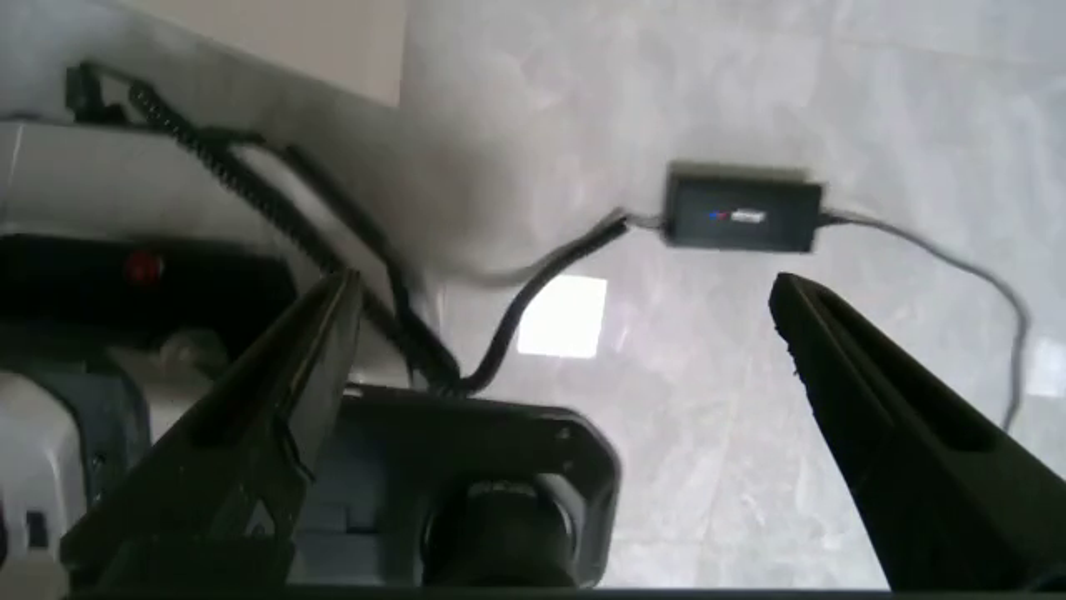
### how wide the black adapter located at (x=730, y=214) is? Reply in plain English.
The real-world width of the black adapter located at (x=730, y=214) is close to 9.7 cm.

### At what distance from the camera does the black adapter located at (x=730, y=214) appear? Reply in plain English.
Relative to the camera, the black adapter located at (x=730, y=214) sits at a depth of 76.1 cm.

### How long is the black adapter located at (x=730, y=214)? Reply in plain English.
Physically, the black adapter located at (x=730, y=214) is about 22.4 cm in length.

